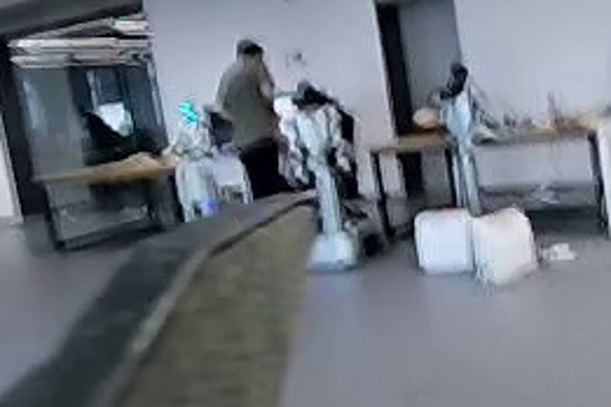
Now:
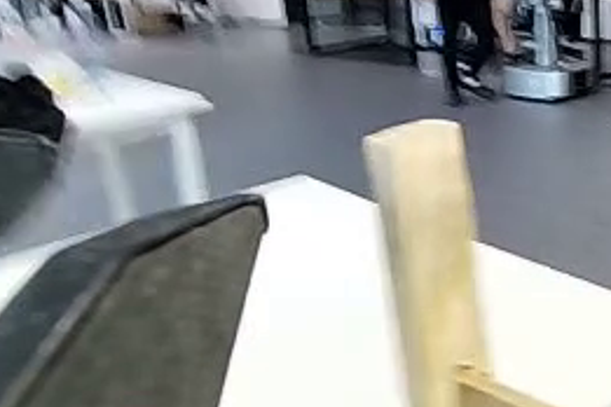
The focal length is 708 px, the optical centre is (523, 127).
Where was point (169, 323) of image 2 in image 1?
on the gripper
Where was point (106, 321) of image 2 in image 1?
on the gripper
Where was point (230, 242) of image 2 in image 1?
on the gripper
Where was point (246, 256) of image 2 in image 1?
on the gripper
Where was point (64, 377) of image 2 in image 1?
on the gripper
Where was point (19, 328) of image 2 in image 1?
on the gripper
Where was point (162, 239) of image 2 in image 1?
on the gripper
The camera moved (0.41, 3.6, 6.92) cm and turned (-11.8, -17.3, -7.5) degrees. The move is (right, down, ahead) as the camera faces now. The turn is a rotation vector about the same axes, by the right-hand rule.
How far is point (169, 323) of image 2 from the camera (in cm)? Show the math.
Match in image 1: it moves with the camera, so can't triangulate
Depth by eye ≈ 7.5 cm
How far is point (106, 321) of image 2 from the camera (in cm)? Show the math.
Match in image 1: it moves with the camera, so can't triangulate
Depth by eye ≈ 6.5 cm
